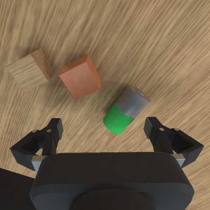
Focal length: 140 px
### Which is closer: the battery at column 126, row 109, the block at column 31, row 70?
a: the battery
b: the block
b

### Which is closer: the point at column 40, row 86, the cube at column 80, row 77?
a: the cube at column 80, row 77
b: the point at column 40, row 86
a

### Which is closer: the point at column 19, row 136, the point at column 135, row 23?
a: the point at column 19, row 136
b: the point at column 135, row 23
b

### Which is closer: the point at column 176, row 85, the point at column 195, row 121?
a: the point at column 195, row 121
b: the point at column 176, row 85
b

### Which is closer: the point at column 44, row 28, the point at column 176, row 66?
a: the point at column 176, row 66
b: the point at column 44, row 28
b

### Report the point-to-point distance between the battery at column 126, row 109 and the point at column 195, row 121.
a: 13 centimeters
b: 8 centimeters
a

